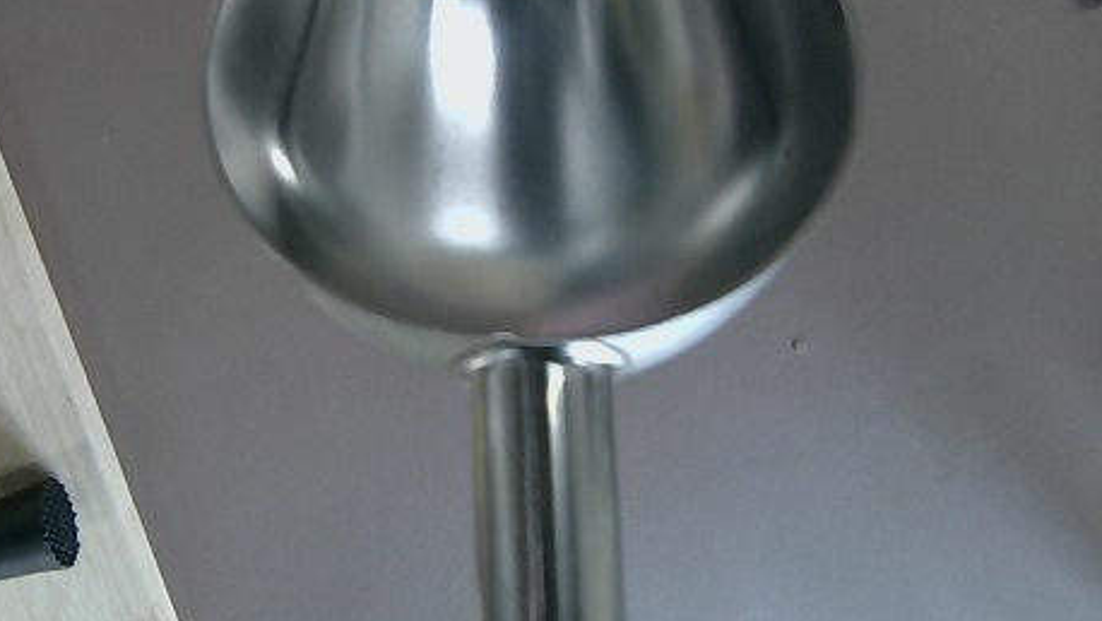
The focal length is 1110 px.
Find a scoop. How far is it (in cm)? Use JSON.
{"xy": [530, 68], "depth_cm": 13.2}
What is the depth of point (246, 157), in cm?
13.7
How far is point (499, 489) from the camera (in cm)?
11.2
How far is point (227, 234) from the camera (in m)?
0.404
